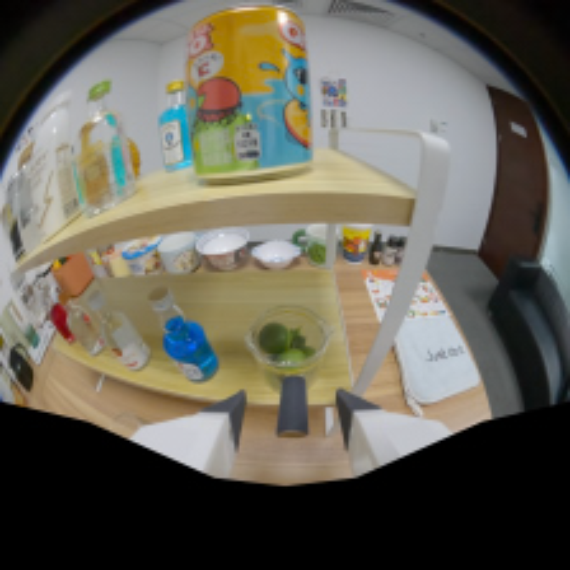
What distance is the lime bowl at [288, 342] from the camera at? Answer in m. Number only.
0.169

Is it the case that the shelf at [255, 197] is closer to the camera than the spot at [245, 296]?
Yes.

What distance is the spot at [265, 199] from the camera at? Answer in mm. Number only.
65

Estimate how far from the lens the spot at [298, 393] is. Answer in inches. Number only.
5.5

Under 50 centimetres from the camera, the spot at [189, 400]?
Yes.

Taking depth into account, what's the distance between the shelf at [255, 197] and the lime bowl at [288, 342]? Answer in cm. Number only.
12.7

